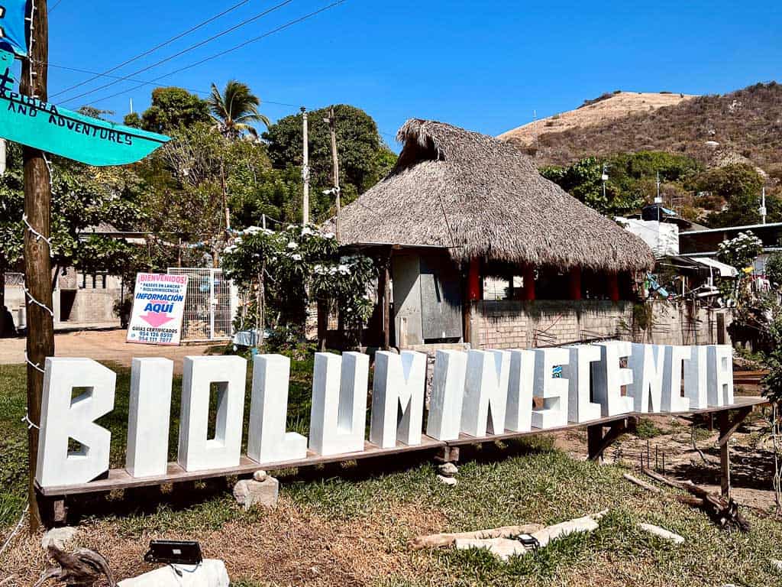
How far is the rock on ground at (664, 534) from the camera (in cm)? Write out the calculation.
Edge pixels: (639, 523), (684, 542)
Real size ≈ 40.7 cm
Size in the image = √((684 - 639)² + (542 - 523)²) = 49 px
Focal length ≈ 630 px
Depth = focal length · real size / size in the image = 630 · 40.7 / 49 = 523.3 cm
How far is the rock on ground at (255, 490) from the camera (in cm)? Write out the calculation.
Edge pixels: (232, 492), (279, 492)
Real size ≈ 38.3 cm
Size in the image = 279 - 232 = 47 px
Depth = focal length · real size / size in the image = 630 · 38.3 / 47 = 513.4 cm
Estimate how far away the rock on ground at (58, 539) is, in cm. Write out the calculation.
Edge pixels: (41, 538), (79, 534)
Real size ≈ 26.3 cm
Size in the image = √((79 - 41)² + (538 - 534)²) = 38 px
Depth = focal length · real size / size in the image = 630 · 26.3 / 38 = 436.0 cm
